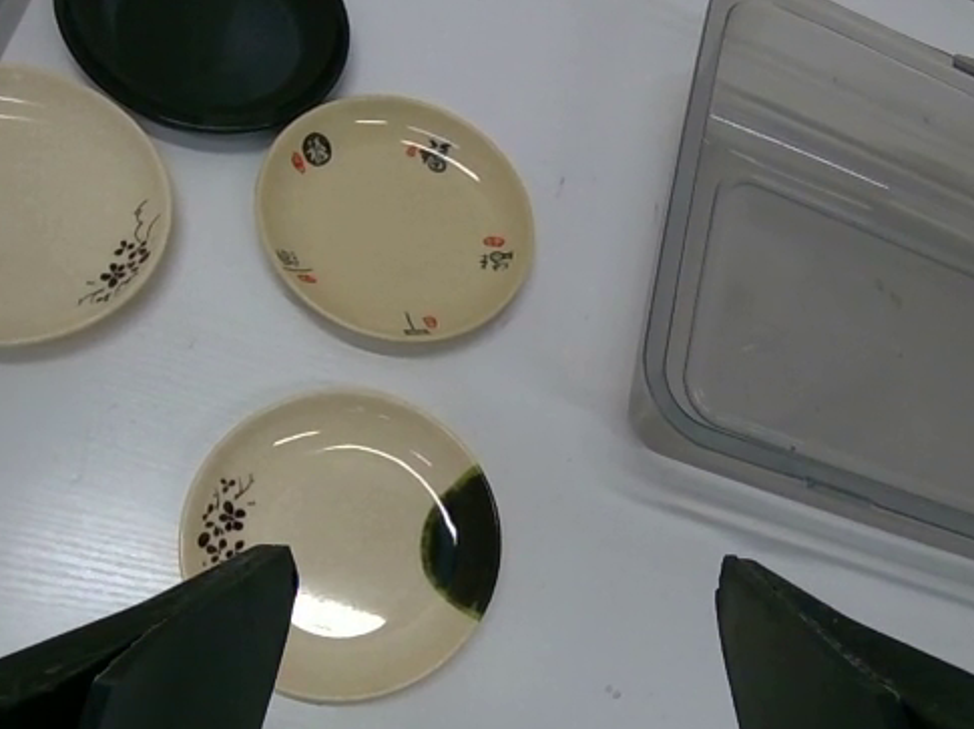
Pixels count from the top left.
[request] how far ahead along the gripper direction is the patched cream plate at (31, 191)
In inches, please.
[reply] About 10.8 in along the axis.
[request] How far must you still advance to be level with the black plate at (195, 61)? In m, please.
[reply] 0.366 m in the pointing direction.
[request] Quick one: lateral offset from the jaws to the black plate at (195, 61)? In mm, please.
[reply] 182 mm left, roughly.
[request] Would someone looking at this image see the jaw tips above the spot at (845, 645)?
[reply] Yes.
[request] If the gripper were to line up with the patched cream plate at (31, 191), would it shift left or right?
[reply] Left, judging by the image.
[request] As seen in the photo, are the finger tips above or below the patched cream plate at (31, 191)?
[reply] In the photo, the finger tips are below the patched cream plate at (31, 191).
